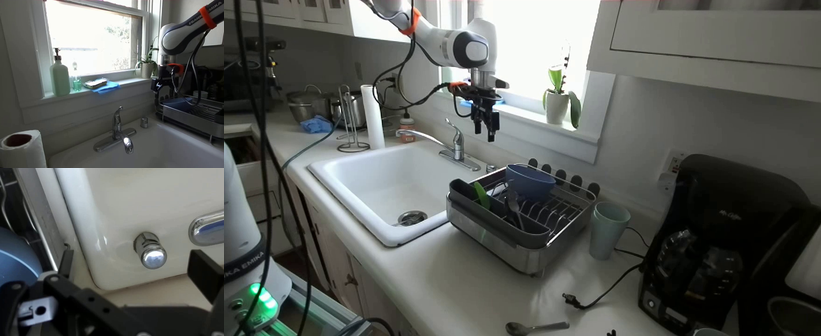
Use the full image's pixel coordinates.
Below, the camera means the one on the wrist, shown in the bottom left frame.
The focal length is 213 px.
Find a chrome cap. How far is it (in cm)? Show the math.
Pixel: (150, 250)
Endpoints: (140, 233), (159, 267)
Span in pixels = sqrt((159 - 140)**2 + (267 - 233)**2) = 39 px
Physical span ~ 6.4 cm
Distance = focal length * physical span / span in pixels = 213 * 6.4 / 39 = 35.0 cm
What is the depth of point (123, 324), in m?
0.075
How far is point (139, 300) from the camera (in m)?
0.385
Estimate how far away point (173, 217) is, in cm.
35.4
